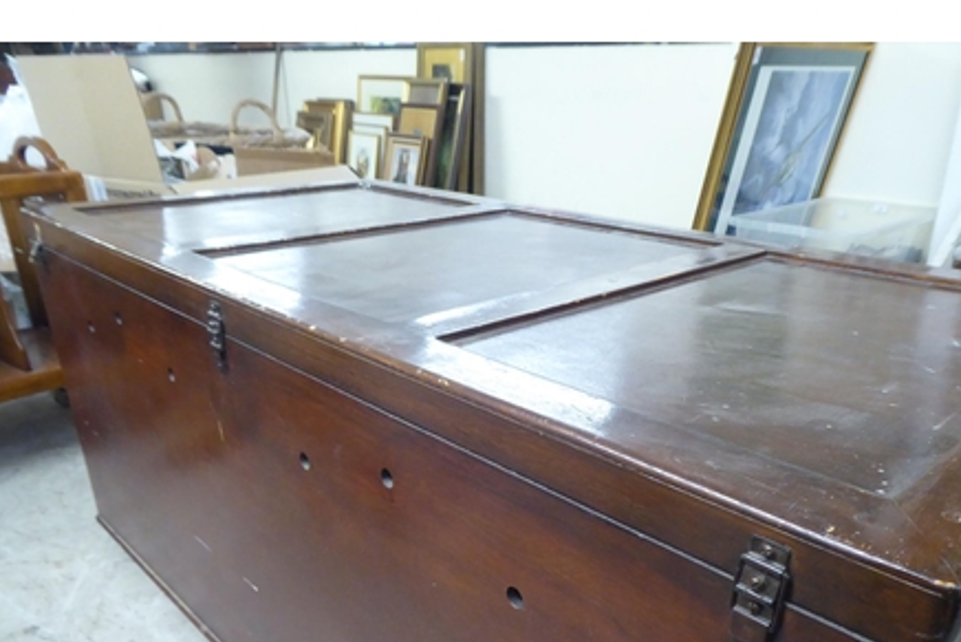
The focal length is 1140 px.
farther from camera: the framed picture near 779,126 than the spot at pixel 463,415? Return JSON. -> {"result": true}
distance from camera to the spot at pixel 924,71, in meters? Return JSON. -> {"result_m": 3.37}
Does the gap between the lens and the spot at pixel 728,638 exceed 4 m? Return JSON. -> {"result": false}
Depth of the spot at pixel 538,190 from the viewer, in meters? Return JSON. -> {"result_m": 4.41}
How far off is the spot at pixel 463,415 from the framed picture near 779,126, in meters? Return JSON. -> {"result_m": 2.18}
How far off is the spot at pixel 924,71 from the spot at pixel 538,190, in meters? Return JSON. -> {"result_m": 1.55}
